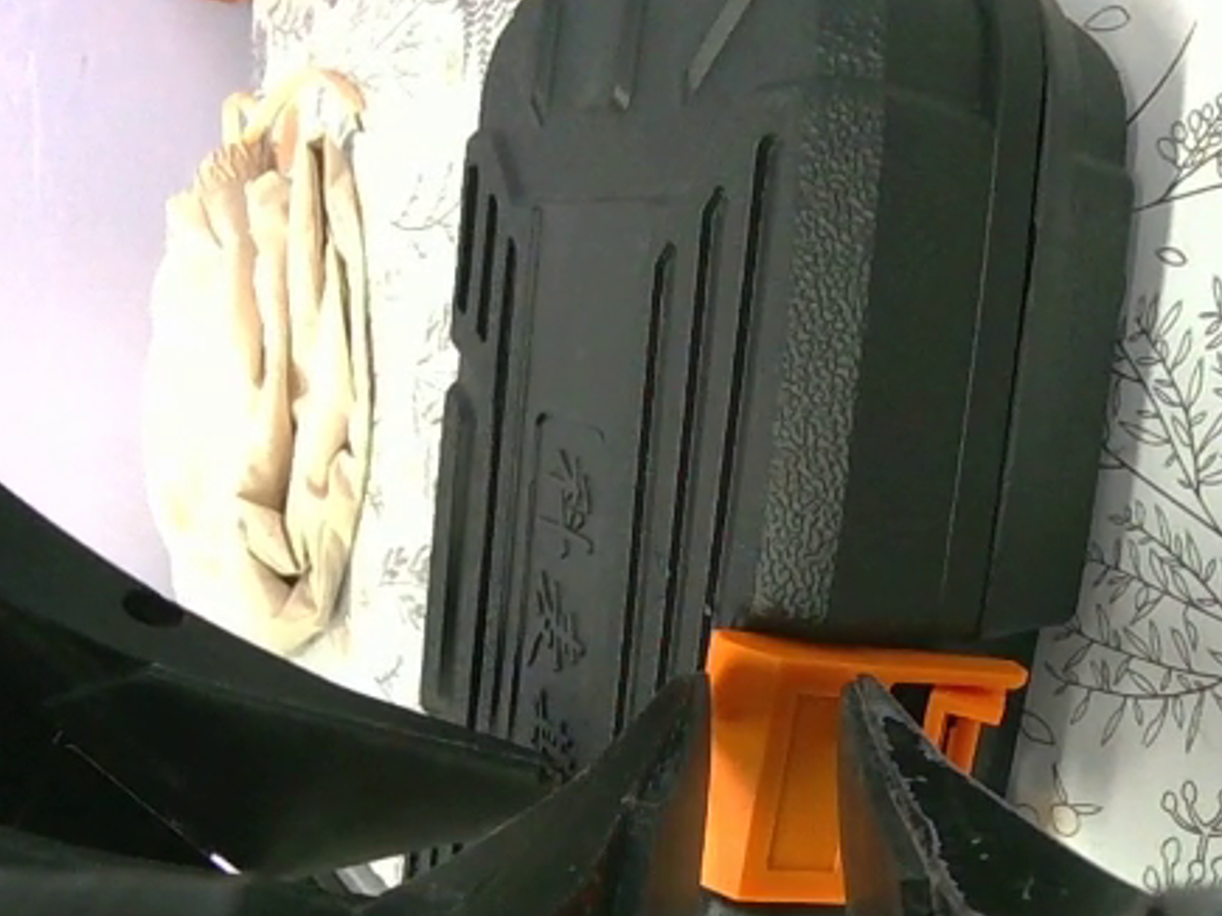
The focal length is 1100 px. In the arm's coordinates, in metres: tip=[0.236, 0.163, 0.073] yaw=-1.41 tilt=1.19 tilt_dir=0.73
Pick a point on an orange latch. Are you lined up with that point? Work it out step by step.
Orange latch: pixel (776, 689)
Where the gripper would land if lowered vertically: (771, 698)
Offset right in the image ≈ 0.003 m
Offset up in the image ≈ 0.001 m
Image right, in the arm's axes = (cos(yaw), sin(yaw)) = (cos(-1.41), sin(-1.41)) = (0.160, -0.987)
Image up, in the arm's axes = (-sin(yaw), cos(yaw)) = (0.987, 0.160)
Move = offset right × image right + offset up × image up = 0.003 × (0.160, -0.987) + 0.001 × (0.987, 0.160) = (0.001, -0.003) m
New position = tip + move = (0.236, 0.163) + (0.001, -0.003) = (0.237, 0.160) m
Length of the move = √(0.001² + (-0.003)²) = 0.003 m
Lined up (within 0.02 m)? 0.003 < 0.02, so yes
